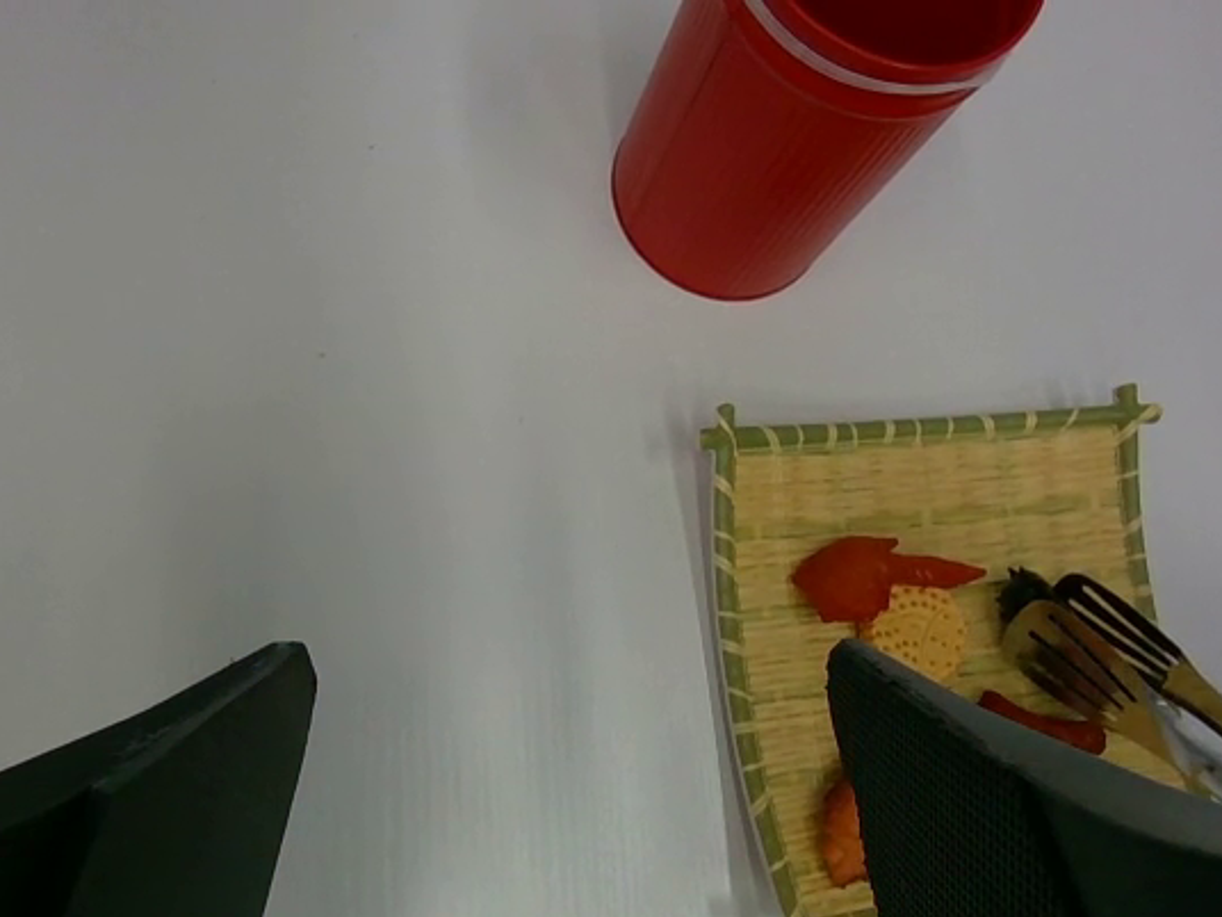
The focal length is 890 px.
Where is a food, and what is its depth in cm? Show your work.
Position in the image: (922, 626)
Edges: (889, 606), (964, 649)
Apparent span = √((964 − 889)² + (649 − 606)²) = 86 px
Actual span ≈ 3.8 cm
Distance from the camera = focal length × actual span / apparent span = 890 × 3.8 / 86 = 39.3 cm
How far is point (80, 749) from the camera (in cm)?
9.8
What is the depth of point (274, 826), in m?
0.133
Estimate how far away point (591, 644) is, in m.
0.363
